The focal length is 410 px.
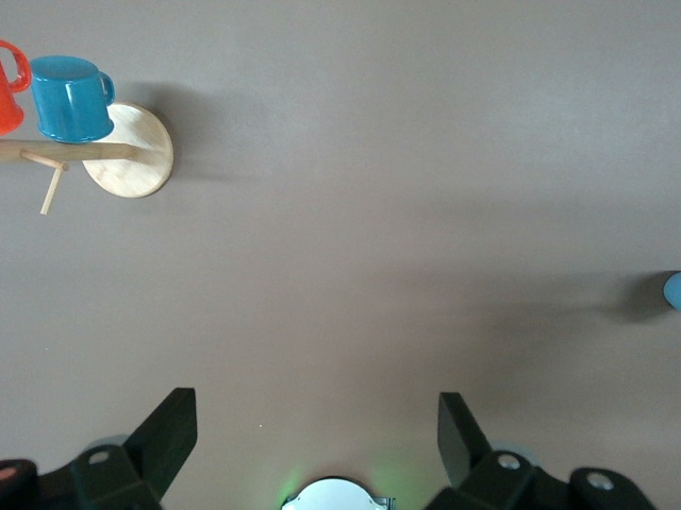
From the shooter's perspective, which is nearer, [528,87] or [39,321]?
[528,87]

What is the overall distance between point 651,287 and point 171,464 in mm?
712

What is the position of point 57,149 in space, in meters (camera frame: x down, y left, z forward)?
(-0.117, 0.302, 0.431)

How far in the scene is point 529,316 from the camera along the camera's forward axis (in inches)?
25.00

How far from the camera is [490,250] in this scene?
2.007ft

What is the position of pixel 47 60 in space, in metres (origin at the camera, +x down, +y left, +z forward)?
(-0.211, 0.312, 0.431)

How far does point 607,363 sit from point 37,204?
916 mm

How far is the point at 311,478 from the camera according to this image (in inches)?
28.48

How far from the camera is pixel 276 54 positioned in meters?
0.554

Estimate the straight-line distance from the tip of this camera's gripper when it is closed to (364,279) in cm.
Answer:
46.8

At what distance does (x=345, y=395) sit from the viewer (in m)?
0.680

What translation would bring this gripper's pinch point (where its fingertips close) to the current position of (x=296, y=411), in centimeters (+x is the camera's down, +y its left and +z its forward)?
(19.3, 6.9, 52.6)

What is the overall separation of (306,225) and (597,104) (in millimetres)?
435

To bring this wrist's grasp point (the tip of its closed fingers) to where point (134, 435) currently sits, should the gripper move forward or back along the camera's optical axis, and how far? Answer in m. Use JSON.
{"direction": "back", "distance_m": 0.046}

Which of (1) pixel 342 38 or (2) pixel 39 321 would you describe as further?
(2) pixel 39 321

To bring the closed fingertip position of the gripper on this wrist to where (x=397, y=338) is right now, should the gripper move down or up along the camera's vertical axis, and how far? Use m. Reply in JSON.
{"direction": "down", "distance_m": 0.062}

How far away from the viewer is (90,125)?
17.90 inches

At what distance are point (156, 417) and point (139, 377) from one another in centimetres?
63.9

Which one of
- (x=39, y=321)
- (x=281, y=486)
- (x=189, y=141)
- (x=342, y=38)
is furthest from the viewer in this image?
(x=281, y=486)

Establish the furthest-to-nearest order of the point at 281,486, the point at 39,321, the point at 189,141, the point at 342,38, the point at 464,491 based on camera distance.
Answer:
the point at 281,486, the point at 39,321, the point at 189,141, the point at 342,38, the point at 464,491

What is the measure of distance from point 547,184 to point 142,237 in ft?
1.977

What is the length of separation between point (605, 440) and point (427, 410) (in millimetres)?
306

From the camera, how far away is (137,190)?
0.591 meters

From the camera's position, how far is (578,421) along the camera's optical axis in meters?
0.678

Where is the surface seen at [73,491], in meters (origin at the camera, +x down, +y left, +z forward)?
(0.055, 0.064, 0.097)

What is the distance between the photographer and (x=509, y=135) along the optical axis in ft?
1.872

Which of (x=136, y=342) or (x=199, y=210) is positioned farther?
(x=136, y=342)
